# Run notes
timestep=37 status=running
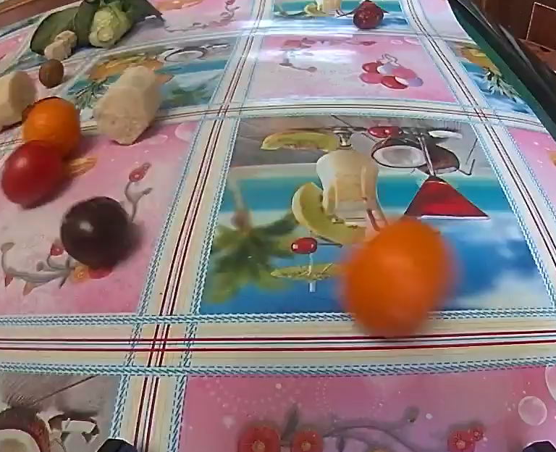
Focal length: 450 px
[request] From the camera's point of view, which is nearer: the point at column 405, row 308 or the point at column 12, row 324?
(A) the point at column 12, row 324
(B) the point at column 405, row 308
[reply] (B)
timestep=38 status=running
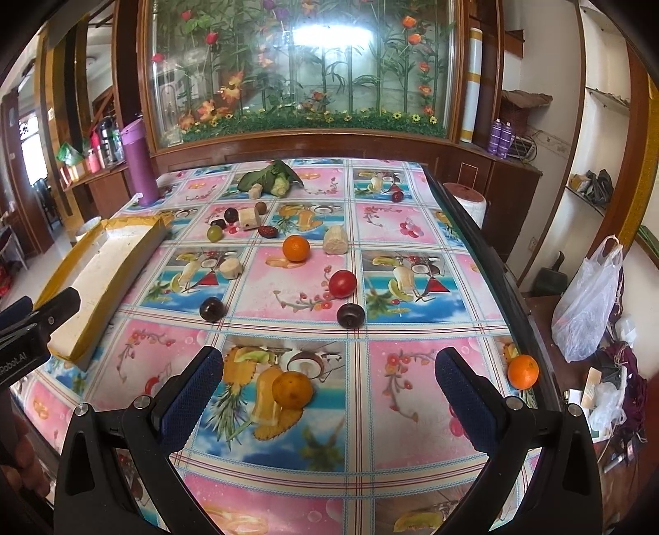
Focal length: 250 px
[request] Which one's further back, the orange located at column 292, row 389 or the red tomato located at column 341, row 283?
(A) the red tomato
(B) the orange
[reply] (A)
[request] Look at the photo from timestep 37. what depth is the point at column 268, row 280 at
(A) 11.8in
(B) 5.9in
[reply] (B)
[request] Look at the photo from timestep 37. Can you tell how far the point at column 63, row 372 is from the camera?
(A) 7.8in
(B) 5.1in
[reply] (B)
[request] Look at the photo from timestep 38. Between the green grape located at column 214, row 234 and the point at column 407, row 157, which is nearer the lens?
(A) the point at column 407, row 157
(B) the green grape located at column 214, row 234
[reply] (B)
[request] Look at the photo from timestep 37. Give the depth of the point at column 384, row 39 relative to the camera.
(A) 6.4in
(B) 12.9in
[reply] (B)
